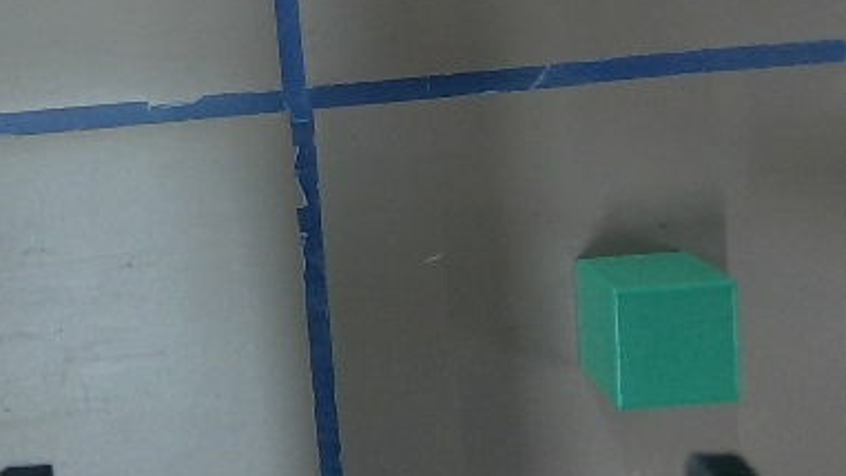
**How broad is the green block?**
approximately 62 mm

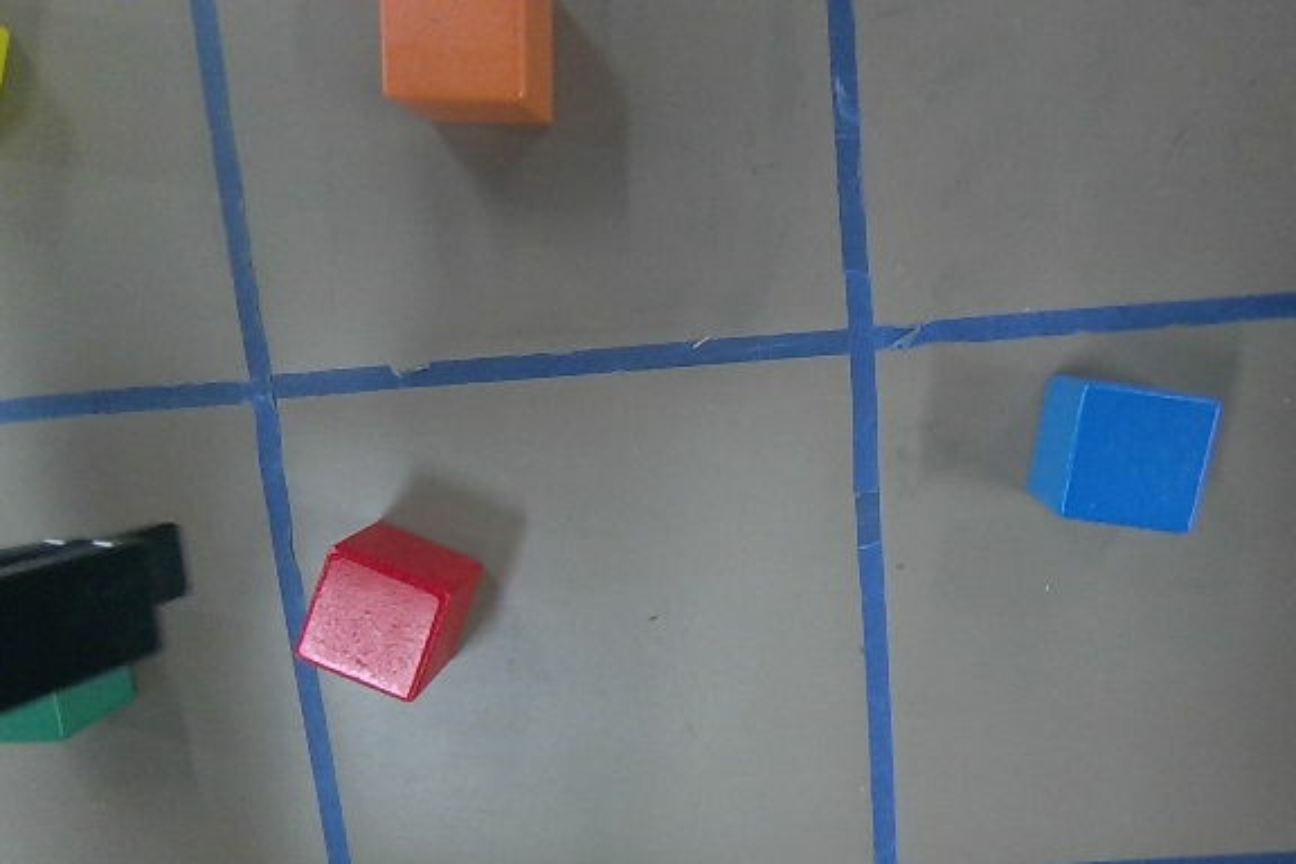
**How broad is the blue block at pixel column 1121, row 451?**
approximately 61 mm

